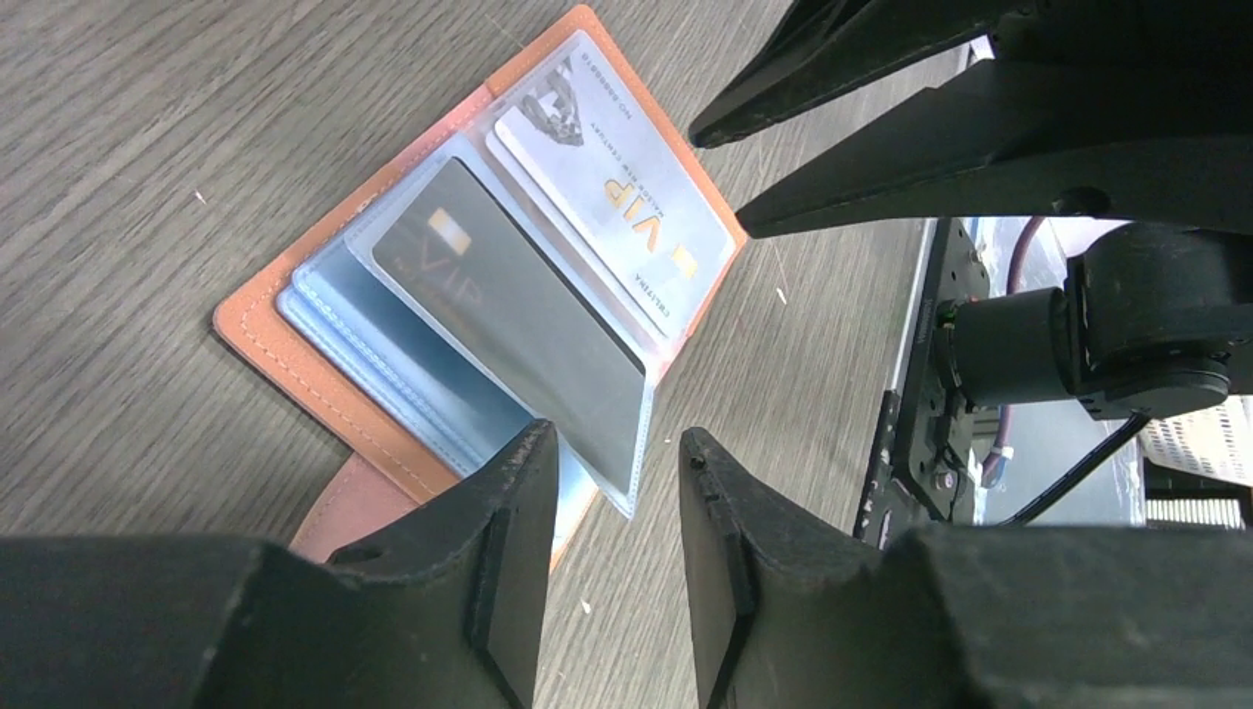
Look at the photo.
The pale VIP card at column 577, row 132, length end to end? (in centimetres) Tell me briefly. around 9.1 centimetres
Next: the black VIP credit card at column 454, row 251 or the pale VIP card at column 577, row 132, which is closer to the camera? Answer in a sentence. That would be the black VIP credit card.
